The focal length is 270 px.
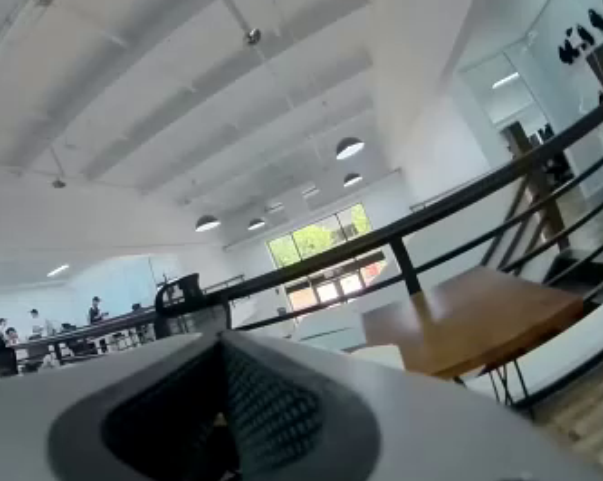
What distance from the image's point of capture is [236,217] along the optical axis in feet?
20.744

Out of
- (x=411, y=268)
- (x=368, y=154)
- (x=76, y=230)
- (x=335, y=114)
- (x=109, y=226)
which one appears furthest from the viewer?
(x=368, y=154)

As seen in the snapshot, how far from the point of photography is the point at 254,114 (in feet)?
15.072

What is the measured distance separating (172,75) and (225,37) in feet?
2.808

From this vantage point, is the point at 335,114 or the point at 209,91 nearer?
the point at 209,91

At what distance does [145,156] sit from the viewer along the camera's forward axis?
4.148m

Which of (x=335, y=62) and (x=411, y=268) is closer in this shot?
(x=411, y=268)

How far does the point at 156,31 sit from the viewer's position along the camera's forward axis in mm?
1980

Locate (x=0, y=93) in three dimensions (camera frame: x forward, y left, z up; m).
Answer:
(1.426, 2.990, 1.456)

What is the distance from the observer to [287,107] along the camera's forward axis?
4.577 meters

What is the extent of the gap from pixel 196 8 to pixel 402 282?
2846 mm

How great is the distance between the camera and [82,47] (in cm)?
169.0

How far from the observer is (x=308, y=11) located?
2.921m

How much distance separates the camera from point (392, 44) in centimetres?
334.8

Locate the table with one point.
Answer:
(477,319)

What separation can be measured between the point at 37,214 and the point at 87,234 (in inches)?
37.13

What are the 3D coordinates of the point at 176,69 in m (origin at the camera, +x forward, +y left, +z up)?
(2.791, 1.497, 2.185)

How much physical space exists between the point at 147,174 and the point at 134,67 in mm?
2924
